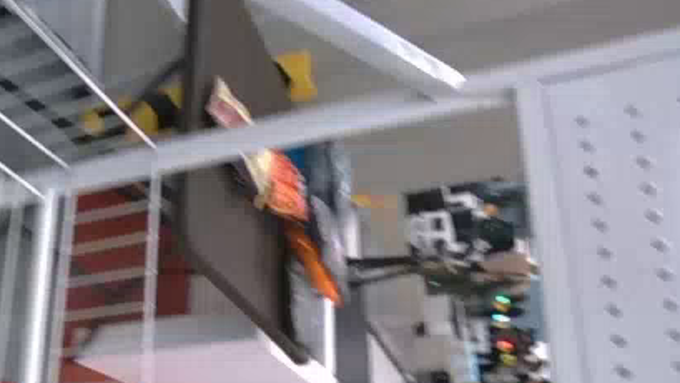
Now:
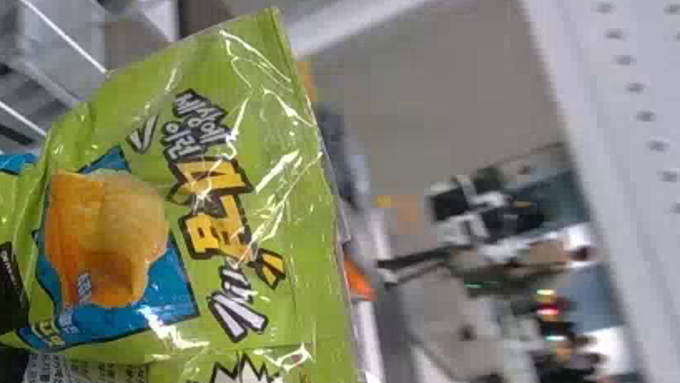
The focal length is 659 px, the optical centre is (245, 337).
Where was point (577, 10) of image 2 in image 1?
[564, 166]
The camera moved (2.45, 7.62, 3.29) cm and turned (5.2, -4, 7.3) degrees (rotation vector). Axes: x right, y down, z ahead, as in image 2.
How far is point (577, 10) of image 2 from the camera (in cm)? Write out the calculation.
In image 1: (564, 166)
Lens distortion: small
With the camera's turn undone = (564, 166) rotated by (-5.2, 4, -7.3) degrees = (594, 181)
Shift in y = 181 − 10 = 171 px
Pixels from centre = 181 − 337 = -156 px
Depth = (focal length × move down − pixels from centre × move ahead) / shift = (659 × 7.62 − (-156) × 3.29) / 171 = (5021.58 − (-513.24)) / 171 = 5534.82 / 171 = 32.4 cm
